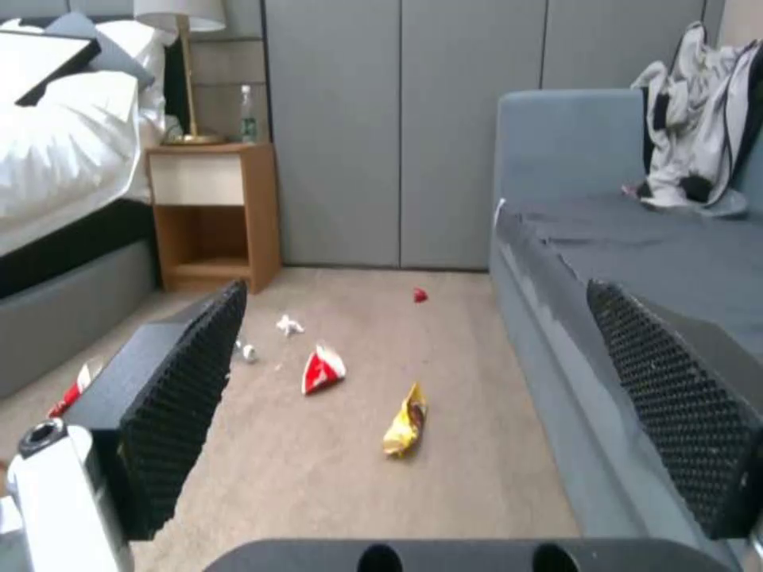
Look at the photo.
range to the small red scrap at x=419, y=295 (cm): 140.4
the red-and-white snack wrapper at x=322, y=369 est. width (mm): 105
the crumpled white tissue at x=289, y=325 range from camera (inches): 48.6
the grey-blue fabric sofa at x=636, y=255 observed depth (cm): 75.6
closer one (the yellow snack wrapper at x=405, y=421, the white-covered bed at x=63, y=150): yellow snack wrapper
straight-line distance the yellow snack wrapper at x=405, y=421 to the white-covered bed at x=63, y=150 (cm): 107.7
